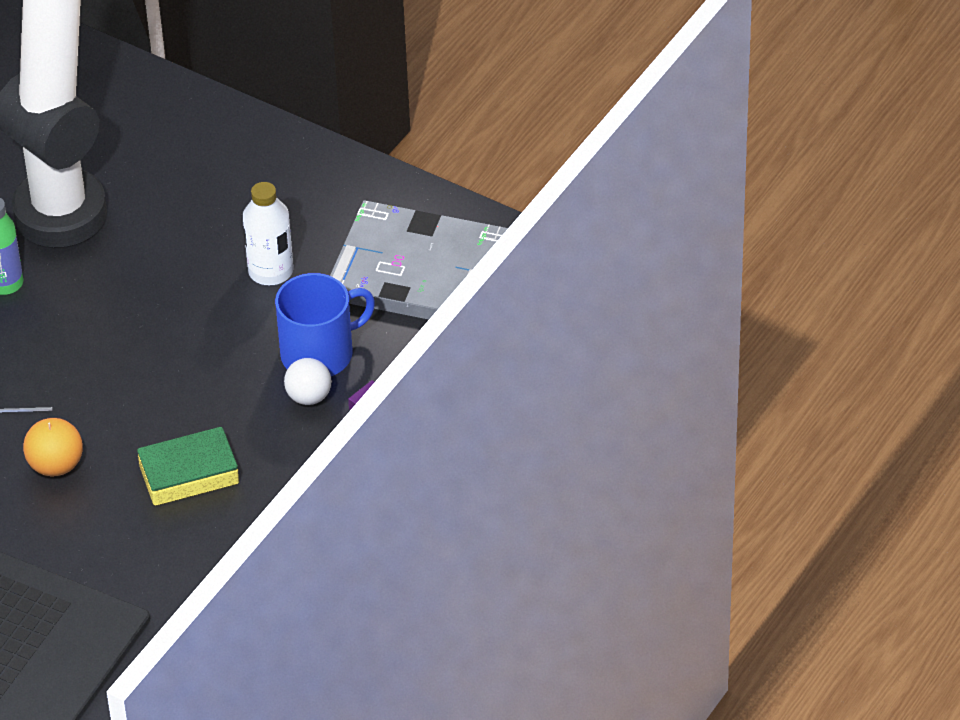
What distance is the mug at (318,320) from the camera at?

4.77m

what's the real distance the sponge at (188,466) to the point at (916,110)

1.94m

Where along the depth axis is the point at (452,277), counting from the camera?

4.80m

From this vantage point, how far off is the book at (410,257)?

4.83m

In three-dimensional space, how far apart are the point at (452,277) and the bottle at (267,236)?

0.23m

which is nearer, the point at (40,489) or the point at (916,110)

the point at (40,489)

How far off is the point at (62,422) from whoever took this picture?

4.61m

